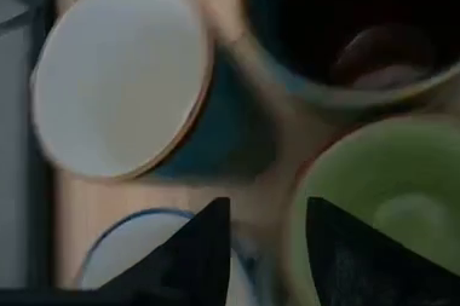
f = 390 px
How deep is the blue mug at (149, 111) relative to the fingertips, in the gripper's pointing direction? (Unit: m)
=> 0.045
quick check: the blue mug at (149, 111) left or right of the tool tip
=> left
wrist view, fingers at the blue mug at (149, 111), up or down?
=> up
